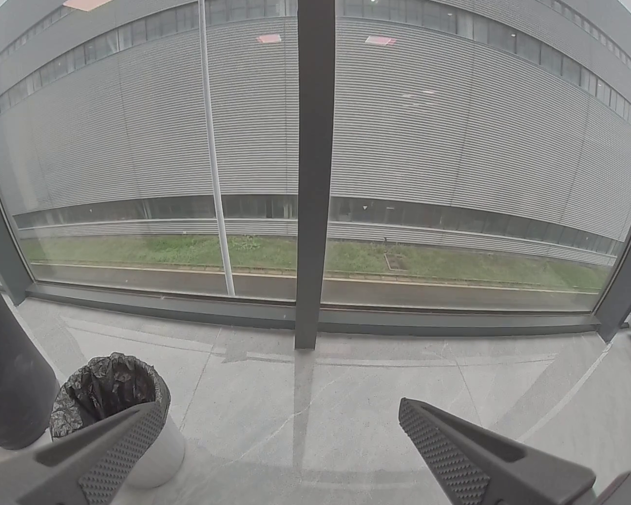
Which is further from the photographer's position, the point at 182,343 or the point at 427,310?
the point at 427,310

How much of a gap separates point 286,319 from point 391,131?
627mm

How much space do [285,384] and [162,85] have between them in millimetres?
898

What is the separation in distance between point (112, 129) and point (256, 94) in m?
0.467

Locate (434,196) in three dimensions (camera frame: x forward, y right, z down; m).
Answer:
(0.686, 0.335, -0.159)

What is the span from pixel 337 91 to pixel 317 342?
0.706 m

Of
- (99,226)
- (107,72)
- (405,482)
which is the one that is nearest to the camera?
(405,482)

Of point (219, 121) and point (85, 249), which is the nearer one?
point (219, 121)

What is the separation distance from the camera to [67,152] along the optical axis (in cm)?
60.1

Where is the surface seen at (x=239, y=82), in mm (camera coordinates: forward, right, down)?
(565, -178, -439)

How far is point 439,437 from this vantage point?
66 millimetres

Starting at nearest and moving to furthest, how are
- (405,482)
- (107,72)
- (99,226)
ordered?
(405,482) → (107,72) → (99,226)

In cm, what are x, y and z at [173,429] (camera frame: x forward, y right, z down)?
(40.5, -29.3, 37.4)

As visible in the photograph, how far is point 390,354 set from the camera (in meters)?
0.757

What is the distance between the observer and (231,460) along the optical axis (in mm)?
438

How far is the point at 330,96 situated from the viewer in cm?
44.0

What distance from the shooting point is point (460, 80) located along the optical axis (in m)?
0.532

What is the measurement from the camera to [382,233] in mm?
744

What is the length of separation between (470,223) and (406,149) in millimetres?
307

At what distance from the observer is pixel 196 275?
0.830 m

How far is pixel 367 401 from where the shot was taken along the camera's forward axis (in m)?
0.611

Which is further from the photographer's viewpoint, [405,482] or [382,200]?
[382,200]

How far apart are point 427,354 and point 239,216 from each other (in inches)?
29.06
